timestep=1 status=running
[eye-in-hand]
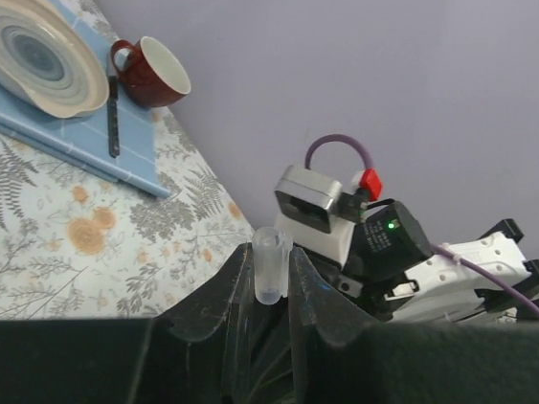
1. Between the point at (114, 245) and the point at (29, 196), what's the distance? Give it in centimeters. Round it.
11cm
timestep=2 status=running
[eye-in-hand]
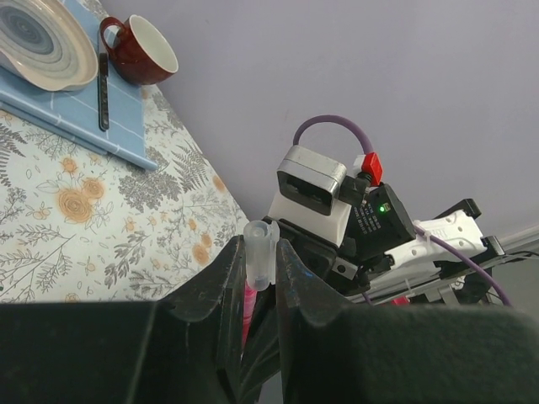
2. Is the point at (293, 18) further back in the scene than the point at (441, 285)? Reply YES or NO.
NO
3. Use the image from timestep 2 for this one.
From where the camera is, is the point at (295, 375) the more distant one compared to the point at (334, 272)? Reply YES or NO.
NO
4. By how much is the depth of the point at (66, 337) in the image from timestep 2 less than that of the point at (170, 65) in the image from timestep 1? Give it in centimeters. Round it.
63cm
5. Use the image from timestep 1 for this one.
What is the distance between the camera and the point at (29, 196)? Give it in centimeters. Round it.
38cm
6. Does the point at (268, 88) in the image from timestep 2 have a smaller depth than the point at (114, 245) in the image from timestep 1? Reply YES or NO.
NO
